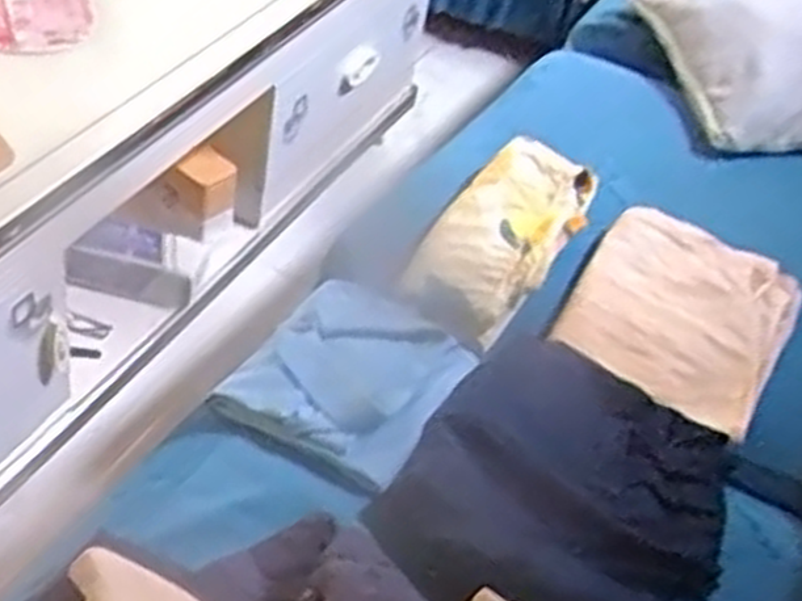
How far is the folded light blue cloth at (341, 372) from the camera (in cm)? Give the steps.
Edges: (398, 301), (291, 447)
Real size ≈ 17.0 cm
Apparent size = sqrt((398 - 291)^2 + (447 - 301)^2) = 181 px
Focal length ≈ 1040 px
Depth = focal length * real size / apparent size = 1040 * 17.0 / 181 = 97.7 cm
